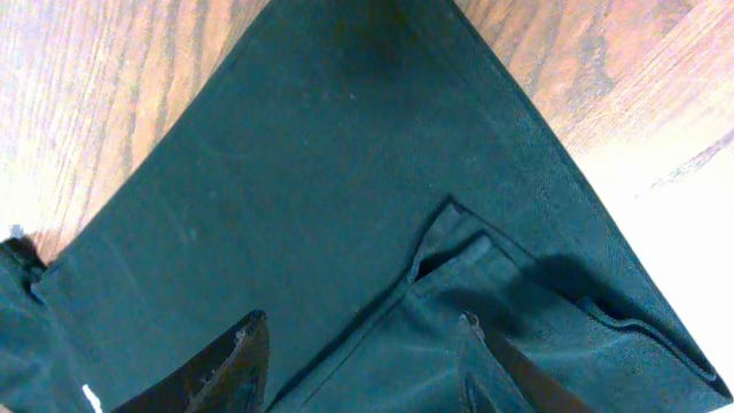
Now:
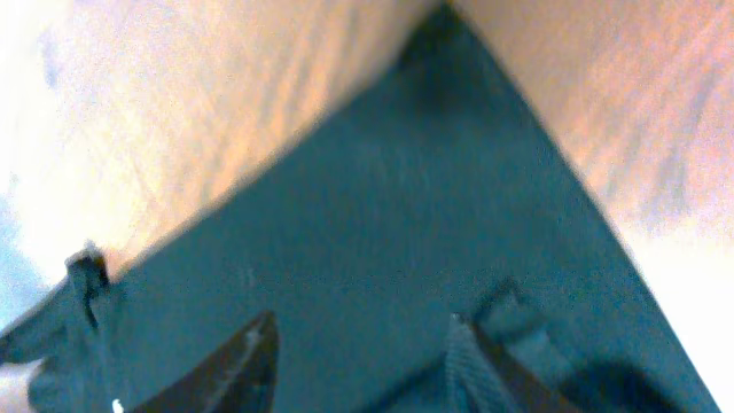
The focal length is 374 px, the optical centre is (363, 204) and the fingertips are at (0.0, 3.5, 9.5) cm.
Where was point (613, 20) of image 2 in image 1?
out of view
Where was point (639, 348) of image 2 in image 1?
[581, 241]
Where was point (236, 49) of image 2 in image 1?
out of view
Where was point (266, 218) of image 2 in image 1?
[197, 171]
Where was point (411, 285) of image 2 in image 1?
[353, 213]
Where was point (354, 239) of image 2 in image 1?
[291, 176]
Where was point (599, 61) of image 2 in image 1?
out of view
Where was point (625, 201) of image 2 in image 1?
[550, 86]
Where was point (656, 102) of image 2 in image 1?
out of view
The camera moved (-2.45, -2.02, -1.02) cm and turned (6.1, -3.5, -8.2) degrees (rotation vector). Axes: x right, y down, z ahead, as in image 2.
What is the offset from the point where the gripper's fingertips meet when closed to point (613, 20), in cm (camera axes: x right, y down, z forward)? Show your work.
Same point in image 1: out of view, so can't triangulate
Depth by eye ≈ 17.6 cm
Right of the camera ≈ 11.9 cm
Down from the camera ≈ -8.8 cm
Offset = (right, down, depth) - fingertips = (11.9, -8.8, 17.6) - (0.0, 3.5, 9.5) = (11.9, -12.3, 8.1) cm
Would closing now pinch that exact spot? no
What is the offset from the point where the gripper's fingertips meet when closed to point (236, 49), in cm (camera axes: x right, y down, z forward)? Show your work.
Same point in image 1: out of view, so can't triangulate
Depth by eye ≈ 27.0 cm
Right of the camera = (x - centre x) × depth / focal length = (236 - 363) × 27.0 / 374 = -9.2 cm
Down from the camera = (y - centre y) × depth / focal length = (49 - 204) × 27.0 / 374 = -11.2 cm
Offset = (right, down, depth) - fingertips = (-9.2, -11.2, 27.0) - (0.0, 3.5, 9.5) = (-9.2, -14.7, 17.5) cm
Would closing now pinch that exact spot? no
